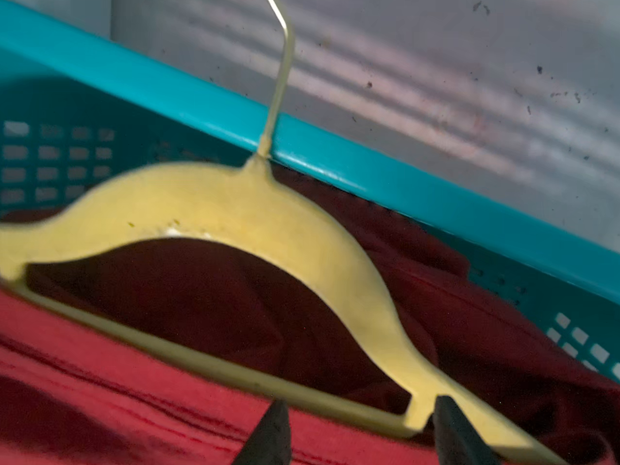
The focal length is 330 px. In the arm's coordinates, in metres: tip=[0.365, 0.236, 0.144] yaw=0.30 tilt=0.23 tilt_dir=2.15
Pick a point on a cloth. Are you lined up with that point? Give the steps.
Cloth: at (30, 411)
Going straight down, the gripper lands at: (368, 260)
Gap right in the image ≈ -0.114 m
Gap up in the image ≈ -0.015 m
Image right, in the arm's axes = (cos(yaw), sin(yaw)) = (cos(0.30), sin(0.30)) = (0.955, 0.296)
Image up, in the arm's axes = (-sin(yaw), cos(yaw)) = (-0.296, 0.955)
Move = gap right * image right + gap up * image up = -0.114 * (0.955, 0.296) + (-0.015) * (-0.296, 0.955) = (-0.104, -0.048) m
Target = tip + move = (0.365, 0.236) + (-0.104, -0.048) = (0.261, 0.188) m
Length of the move = sqrt((-0.104)^2 + (-0.048)^2) = 0.115 m
Lined up (within 0.02 m)? 0.115 >= 0.02, so no
